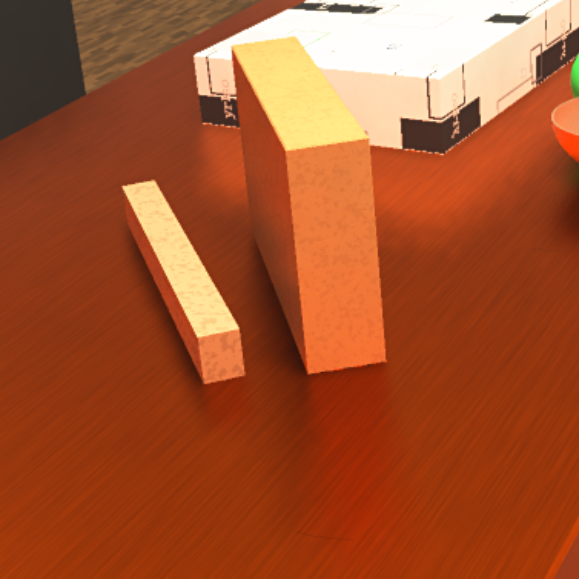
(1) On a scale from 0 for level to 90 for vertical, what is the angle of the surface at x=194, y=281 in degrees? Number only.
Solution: 0
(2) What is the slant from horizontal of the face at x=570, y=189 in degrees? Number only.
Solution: 0
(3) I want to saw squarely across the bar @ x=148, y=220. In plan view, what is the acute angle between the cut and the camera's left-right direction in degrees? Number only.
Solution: 14
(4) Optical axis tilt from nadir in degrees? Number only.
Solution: 64
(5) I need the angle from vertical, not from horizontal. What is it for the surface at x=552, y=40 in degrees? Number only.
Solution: 0
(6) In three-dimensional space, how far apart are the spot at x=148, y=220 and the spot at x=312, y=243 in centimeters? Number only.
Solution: 16.8
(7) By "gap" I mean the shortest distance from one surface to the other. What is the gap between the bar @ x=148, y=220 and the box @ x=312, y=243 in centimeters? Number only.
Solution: 2.7
